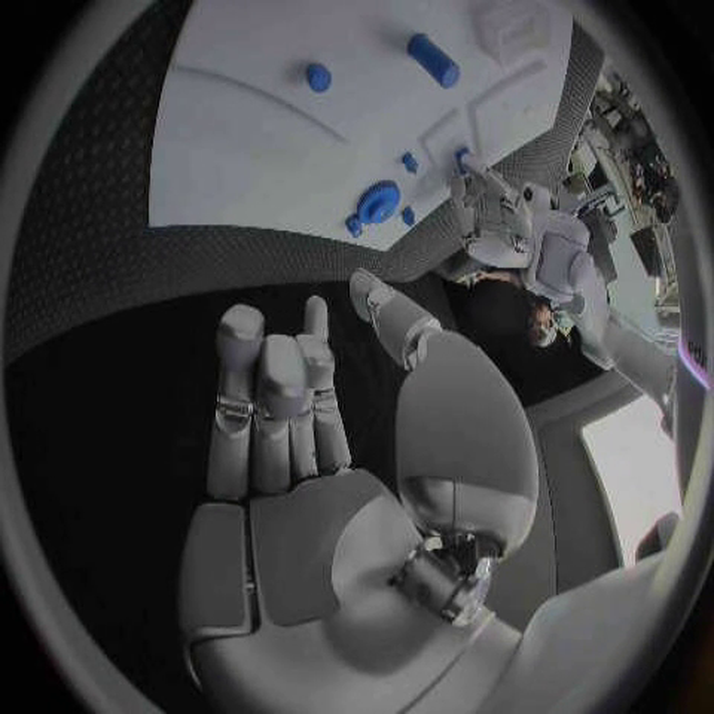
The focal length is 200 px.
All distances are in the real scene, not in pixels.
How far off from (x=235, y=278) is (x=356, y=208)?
0.591 ft

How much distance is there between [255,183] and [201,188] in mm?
46

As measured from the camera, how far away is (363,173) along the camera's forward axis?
182 mm

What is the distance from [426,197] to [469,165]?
9.2cm

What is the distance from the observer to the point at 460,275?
4.965 ft

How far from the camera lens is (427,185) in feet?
0.783

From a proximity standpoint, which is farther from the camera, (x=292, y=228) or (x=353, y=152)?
(x=292, y=228)

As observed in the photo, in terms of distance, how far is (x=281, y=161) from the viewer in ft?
0.428

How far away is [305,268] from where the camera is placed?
32.2cm

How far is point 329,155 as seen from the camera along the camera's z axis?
0.479 ft

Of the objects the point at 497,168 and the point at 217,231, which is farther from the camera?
the point at 497,168

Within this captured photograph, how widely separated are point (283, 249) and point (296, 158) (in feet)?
0.397

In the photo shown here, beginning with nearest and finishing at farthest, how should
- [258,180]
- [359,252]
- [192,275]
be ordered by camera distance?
[258,180] → [192,275] → [359,252]

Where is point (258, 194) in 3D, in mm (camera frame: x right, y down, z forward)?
(-84, -118, 148)

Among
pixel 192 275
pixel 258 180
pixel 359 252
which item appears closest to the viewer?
pixel 258 180

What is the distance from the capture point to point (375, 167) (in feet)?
0.589

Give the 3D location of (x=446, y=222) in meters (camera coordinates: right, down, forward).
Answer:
(0.218, -0.244, 0.387)

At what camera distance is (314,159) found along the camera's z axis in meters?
0.144

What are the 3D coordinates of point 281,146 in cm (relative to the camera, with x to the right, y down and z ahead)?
(-5.4, -13.1, 11.8)

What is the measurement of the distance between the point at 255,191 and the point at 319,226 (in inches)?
4.13

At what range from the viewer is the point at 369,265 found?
44.0cm

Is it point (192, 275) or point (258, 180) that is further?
point (192, 275)

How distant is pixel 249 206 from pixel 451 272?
5.396 feet
